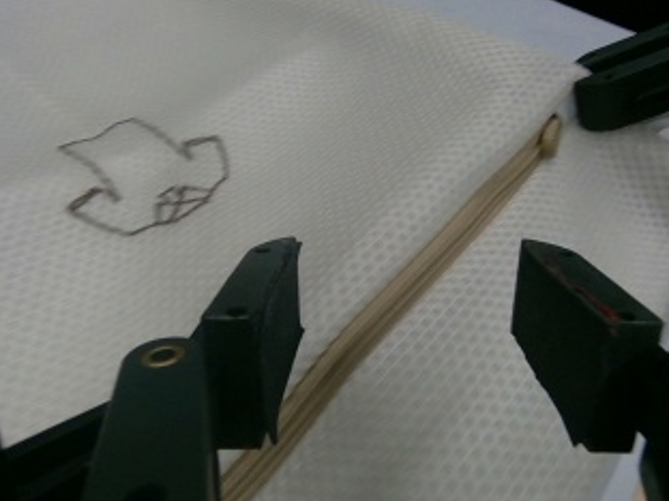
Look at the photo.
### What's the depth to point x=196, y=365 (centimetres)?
6.6cm

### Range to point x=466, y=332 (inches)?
5.5in

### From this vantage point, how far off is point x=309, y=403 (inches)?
4.7in

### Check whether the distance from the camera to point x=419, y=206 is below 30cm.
yes

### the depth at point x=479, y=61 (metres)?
0.187m

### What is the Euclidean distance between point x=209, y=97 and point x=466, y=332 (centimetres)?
17.1cm

